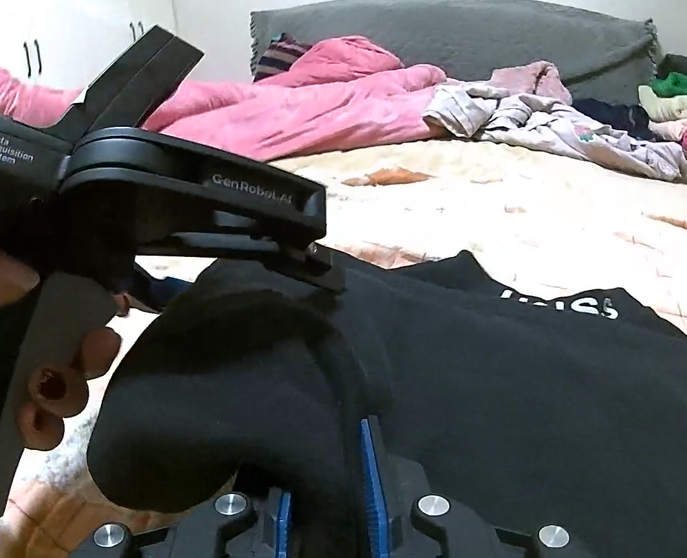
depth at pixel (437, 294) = 24cm
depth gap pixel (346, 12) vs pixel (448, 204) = 132cm
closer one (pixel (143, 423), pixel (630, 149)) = pixel (143, 423)
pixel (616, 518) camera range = 11cm
